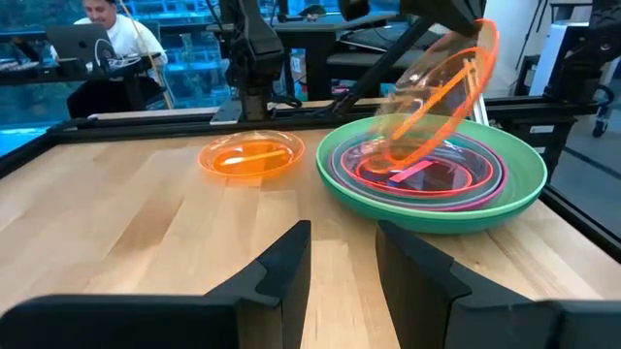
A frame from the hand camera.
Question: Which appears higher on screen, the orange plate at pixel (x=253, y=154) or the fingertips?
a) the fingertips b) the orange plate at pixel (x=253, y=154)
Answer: b)

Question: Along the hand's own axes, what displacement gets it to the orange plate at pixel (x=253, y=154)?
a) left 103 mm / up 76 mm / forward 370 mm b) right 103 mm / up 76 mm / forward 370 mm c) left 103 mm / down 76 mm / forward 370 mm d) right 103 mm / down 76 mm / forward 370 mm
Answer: c)

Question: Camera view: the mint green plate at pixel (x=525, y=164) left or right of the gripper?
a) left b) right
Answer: b)

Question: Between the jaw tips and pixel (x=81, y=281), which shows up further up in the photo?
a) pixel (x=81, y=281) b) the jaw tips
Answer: b)

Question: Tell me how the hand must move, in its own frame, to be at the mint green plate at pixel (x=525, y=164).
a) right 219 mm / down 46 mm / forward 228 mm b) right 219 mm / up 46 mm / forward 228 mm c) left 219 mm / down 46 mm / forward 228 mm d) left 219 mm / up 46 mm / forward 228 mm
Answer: a)

